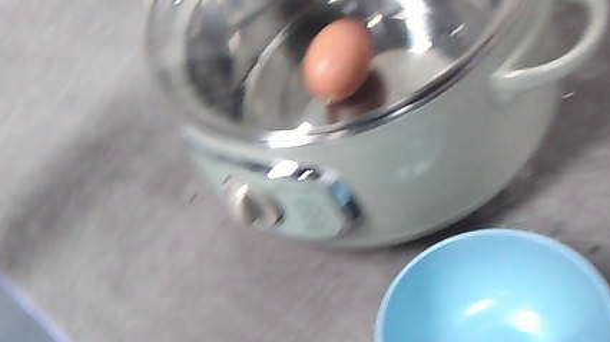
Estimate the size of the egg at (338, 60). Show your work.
Actual size ≈ 5.3 cm
Edges: (309, 90), (367, 32)
Size in the image = √((367 − 309)² + (90 − 32)²) = 82 px
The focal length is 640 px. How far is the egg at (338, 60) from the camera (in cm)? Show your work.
Distance = focal length × actual size ÷ size in the image = 640 × 5.3 ÷ 82 = 41.4 cm
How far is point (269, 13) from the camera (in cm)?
45.3
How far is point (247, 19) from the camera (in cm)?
44.7
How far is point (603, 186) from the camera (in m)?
0.405
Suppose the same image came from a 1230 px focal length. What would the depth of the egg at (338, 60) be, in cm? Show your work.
Distance = focal length × actual size ÷ size in the image = 1230 × 5.3 ÷ 82 = 79.5 cm
